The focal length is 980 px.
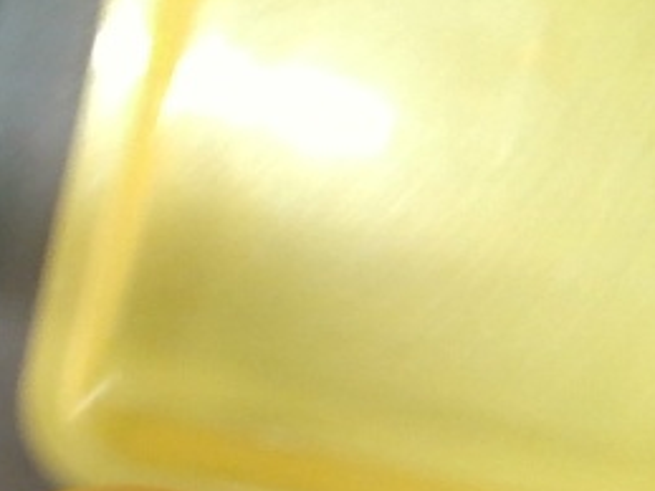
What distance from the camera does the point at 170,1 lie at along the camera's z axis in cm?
29.5

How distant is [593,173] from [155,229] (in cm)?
14.5

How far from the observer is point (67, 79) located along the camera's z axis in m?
0.30

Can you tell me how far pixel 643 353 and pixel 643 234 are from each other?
41 millimetres

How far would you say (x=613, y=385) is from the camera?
0.35m

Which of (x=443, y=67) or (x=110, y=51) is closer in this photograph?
(x=110, y=51)

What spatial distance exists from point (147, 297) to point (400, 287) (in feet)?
0.27

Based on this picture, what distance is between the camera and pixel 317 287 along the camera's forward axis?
12.79 inches

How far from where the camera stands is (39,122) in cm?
30.4

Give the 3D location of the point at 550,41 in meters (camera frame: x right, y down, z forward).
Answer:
(0.070, -0.064, 0.330)

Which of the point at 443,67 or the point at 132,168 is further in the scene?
the point at 443,67

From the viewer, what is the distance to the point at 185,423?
1.053ft

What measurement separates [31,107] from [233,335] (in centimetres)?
9.8

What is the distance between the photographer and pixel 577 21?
331mm

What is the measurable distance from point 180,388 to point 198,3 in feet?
0.40

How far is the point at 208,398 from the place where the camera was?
32.2 cm

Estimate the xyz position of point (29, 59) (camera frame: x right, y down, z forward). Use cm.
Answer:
(-9.3, -5.8, 30.1)

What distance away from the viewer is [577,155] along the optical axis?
336 millimetres

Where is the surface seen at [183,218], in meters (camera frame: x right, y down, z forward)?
(-0.047, -0.008, 0.314)

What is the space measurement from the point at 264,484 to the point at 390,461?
0.05 metres

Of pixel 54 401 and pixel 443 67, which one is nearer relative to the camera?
pixel 54 401
